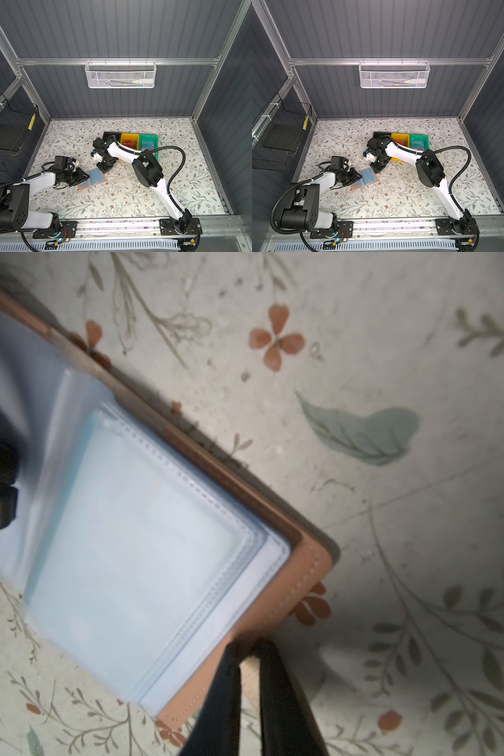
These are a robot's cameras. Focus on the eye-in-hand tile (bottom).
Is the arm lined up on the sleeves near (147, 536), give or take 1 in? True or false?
False
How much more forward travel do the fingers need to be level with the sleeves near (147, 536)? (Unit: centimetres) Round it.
1 cm
